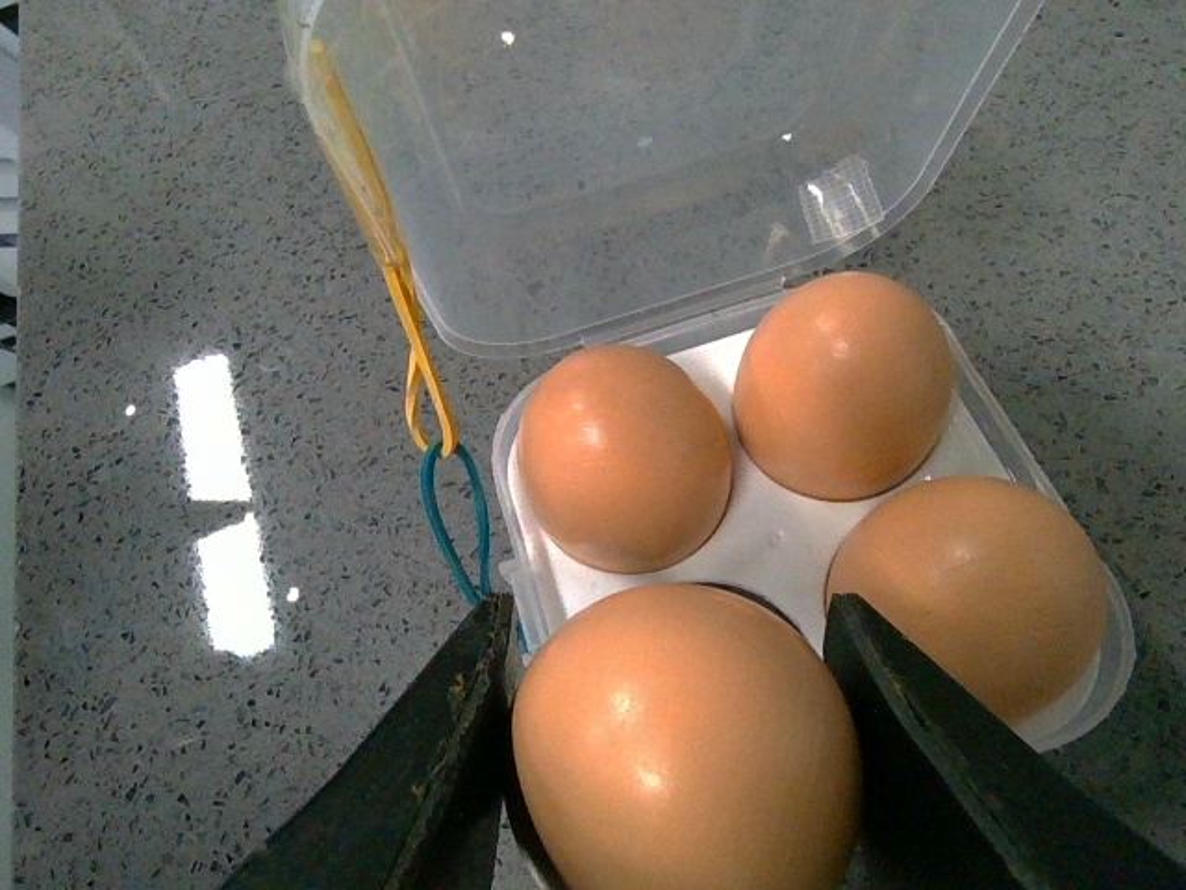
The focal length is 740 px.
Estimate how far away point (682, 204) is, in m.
0.237
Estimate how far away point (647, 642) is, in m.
0.079
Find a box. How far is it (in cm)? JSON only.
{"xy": [606, 167], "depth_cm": 24.9}
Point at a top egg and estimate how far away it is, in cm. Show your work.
Position in the image: (623, 445)
Edge pixels: (624, 345), (624, 572)
Apparent size = 572 - 345 = 227 px
Actual size: about 4.2 cm
Distance = focal length * actual size / apparent size = 740 * 4.2 / 227 = 13.7 cm
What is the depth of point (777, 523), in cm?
14.4
